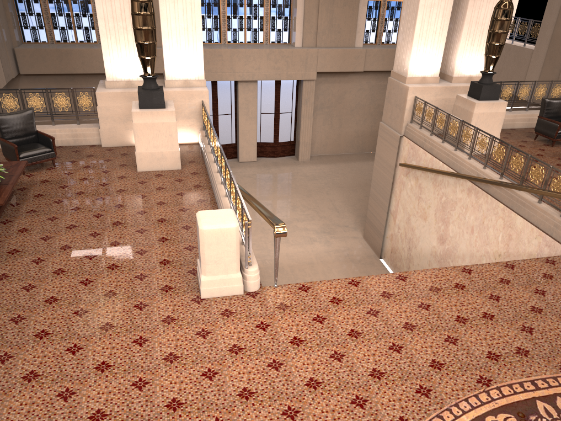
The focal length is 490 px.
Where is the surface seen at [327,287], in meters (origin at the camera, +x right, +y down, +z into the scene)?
(0.51, 0.83, 5.19)

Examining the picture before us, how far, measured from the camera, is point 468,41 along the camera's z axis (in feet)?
33.3

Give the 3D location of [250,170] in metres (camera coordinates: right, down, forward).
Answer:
(-1.02, -1.33, 16.56)

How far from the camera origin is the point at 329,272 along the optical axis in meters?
11.0

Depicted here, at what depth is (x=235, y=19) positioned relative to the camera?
15.9 meters

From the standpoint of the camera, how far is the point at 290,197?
48.1 ft

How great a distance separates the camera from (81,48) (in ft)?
47.4

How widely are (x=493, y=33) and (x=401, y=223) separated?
12.8ft

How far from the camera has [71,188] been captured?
7.33 meters

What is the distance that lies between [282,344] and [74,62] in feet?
42.6

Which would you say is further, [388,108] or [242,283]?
[388,108]

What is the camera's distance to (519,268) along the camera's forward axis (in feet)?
18.7

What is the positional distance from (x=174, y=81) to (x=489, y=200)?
5.81 meters

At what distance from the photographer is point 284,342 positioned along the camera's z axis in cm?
437

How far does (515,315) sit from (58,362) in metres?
4.37

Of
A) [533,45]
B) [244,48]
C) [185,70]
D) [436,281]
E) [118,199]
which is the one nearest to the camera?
[436,281]

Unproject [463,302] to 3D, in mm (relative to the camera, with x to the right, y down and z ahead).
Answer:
(1917, 964, 5026)

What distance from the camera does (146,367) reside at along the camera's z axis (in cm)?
402

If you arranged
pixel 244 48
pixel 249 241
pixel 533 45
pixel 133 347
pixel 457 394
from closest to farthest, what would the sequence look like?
pixel 457 394 < pixel 133 347 < pixel 249 241 < pixel 533 45 < pixel 244 48

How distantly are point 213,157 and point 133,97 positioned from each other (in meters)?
2.06

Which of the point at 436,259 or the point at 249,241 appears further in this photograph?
the point at 436,259

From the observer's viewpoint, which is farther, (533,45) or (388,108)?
(533,45)

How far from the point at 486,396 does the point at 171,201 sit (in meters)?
4.84
